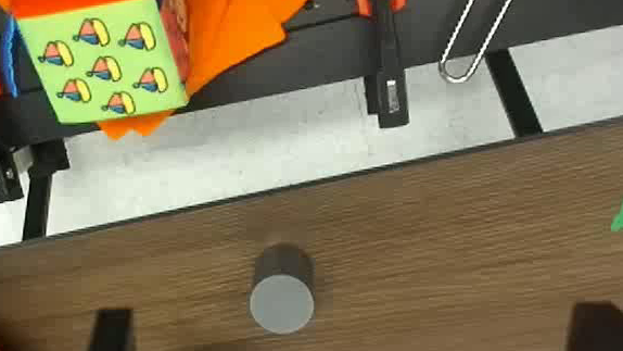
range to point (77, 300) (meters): 0.61
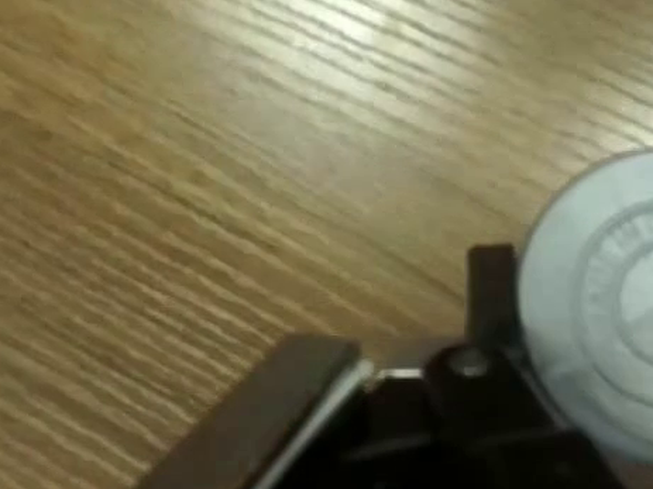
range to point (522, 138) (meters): 0.23
